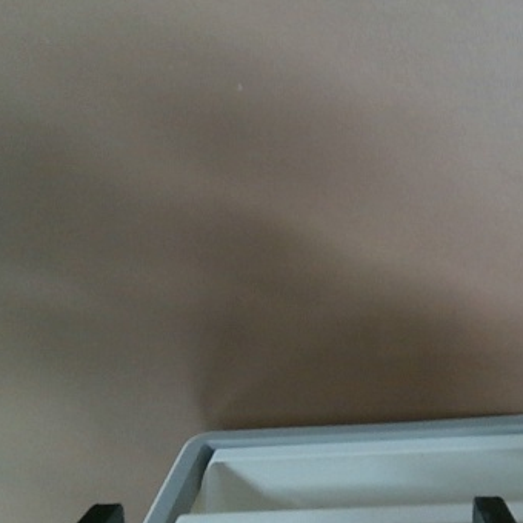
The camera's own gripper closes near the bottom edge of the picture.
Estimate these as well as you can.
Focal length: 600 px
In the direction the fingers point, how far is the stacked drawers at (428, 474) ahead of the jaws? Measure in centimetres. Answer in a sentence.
Along where the gripper points, the separation between its tips and the stacked drawers at (428, 474) is 18.1 centimetres.
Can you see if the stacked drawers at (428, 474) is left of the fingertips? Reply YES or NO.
NO.
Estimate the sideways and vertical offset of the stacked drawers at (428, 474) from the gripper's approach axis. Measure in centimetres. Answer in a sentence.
The sideways and vertical offset from the gripper's axis to the stacked drawers at (428, 474) is 6.2 centimetres to the right and 6.2 centimetres down.
